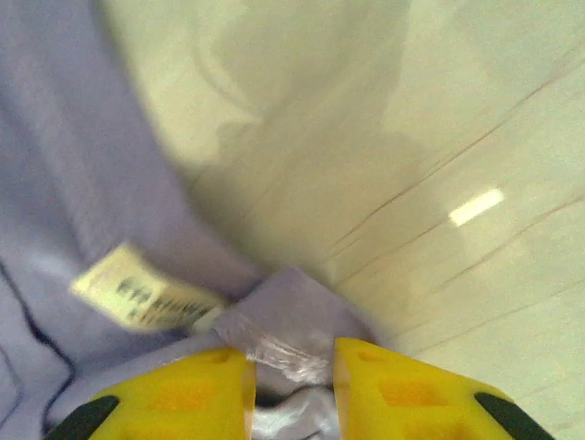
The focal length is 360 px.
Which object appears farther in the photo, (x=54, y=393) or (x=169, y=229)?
(x=54, y=393)

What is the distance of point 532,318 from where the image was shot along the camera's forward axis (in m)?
0.09

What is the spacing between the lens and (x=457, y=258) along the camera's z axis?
86mm

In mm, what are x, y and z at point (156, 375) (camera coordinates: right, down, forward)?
(-27, 31, 70)

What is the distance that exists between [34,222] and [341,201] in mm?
74

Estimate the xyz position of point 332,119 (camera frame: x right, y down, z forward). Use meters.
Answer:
(0.008, -0.020, 0.074)

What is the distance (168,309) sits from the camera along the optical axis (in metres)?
0.09

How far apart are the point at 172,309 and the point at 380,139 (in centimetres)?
6.2

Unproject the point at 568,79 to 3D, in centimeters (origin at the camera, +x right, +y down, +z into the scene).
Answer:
(5.2, -2.6, 6.8)

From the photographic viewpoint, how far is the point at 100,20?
0.07m

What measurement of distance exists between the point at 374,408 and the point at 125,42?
80mm

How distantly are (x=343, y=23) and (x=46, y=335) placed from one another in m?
0.12

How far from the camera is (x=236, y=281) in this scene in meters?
0.09

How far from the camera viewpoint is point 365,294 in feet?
0.30

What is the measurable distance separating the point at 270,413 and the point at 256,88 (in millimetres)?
84

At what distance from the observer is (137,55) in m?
0.07

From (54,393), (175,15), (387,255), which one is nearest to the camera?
(175,15)

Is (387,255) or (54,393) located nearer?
(387,255)

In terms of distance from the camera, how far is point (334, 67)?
0.228 feet

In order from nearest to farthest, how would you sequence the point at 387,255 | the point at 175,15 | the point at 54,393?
1. the point at 175,15
2. the point at 387,255
3. the point at 54,393

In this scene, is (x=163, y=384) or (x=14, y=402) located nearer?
(x=163, y=384)

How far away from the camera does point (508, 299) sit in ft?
0.30

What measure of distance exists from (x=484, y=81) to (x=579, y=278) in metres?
0.05
